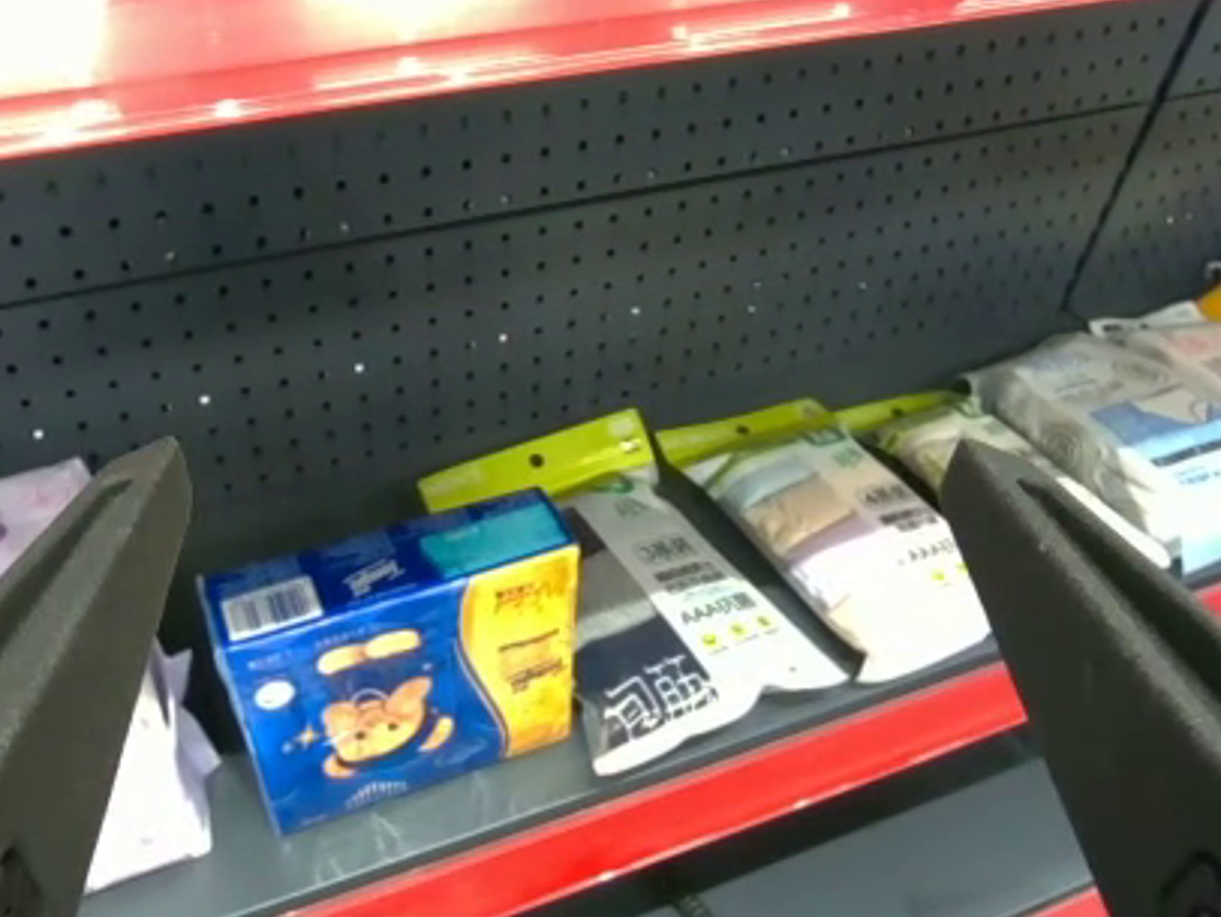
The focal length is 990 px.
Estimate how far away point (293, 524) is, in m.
0.65
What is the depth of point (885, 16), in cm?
21.9
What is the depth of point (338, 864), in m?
0.48
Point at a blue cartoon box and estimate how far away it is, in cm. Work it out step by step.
Location: (389, 632)
Opposite edges: (236, 707), (572, 616)
Span in pixels = √((572 − 236)² + (707 − 616)²) = 348 px
Physical span ≈ 15.6 cm
Depth = focal length × physical span ÷ span in pixels = 990 × 15.6 ÷ 348 = 44.4 cm
